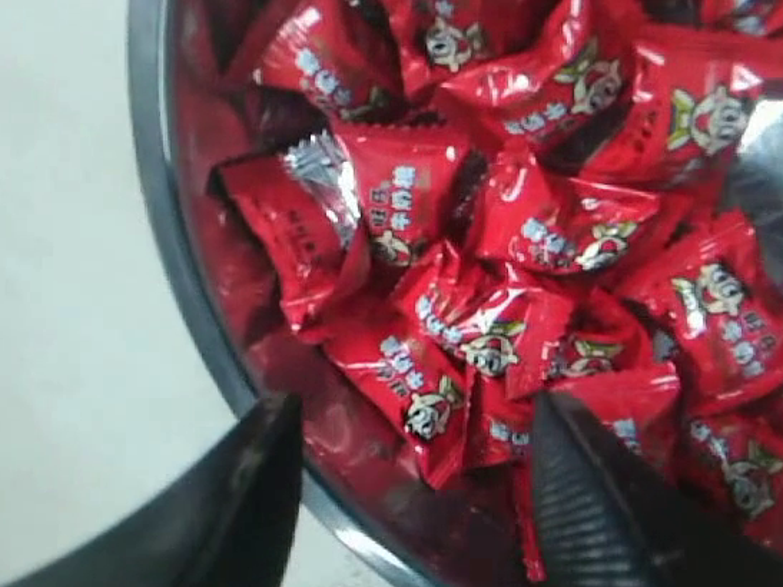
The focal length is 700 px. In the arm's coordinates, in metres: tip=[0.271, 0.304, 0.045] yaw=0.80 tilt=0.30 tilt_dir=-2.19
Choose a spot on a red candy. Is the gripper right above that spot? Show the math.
Red candy: at (400, 370)
Spot straight below the gripper: (461, 349)
Gap right in the image ≈ -0.016 m
Gap up in the image ≈ -0.011 m
Image right, in the arm's axes = (cos(yaw), sin(yaw)) = (cos(0.80), sin(0.80)) = (0.697, 0.717)
Image up, in the arm's axes = (-sin(yaw), cos(yaw)) = (-0.717, 0.697)
Move = gap right × image right + gap up × image up = -0.016 × (0.697, 0.717) + (-0.011) × (-0.717, 0.697) = (-0.003, -0.019) m
New position = tip + move = (0.271, 0.304) + (-0.003, -0.019) = (0.268, 0.285) m
Length of the move = √((-0.003)² + (-0.019)²) = 0.019 m
Lined up (within 0.02 m)? 0.019 < 0.02, so yes
